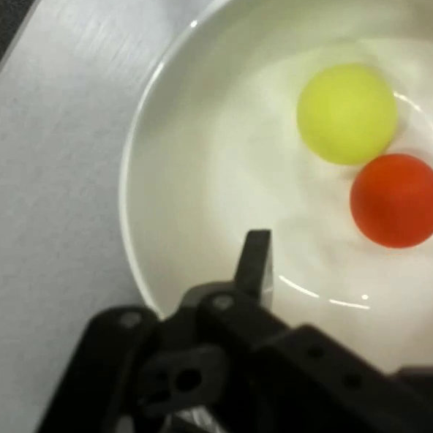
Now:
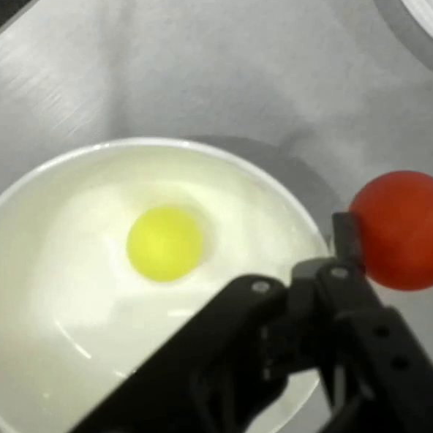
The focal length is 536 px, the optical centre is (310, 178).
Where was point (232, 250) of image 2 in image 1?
out of view
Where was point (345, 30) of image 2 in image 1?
out of view
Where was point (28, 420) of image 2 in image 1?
hidden
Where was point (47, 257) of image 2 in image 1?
[210, 167]
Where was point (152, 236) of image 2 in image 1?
[335, 105]
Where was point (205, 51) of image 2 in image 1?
out of view
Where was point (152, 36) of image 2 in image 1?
out of view
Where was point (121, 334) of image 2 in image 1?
[315, 249]
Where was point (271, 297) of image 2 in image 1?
on the gripper
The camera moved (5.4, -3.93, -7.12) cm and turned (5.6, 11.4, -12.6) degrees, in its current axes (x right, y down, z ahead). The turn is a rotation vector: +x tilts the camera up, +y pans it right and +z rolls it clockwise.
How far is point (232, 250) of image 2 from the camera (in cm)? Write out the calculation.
In image 1: out of view, so can't triangulate
Depth by eye ≈ 31.0 cm
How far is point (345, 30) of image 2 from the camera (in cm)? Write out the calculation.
In image 1: out of view, so can't triangulate
Depth by eye ≈ 30.2 cm
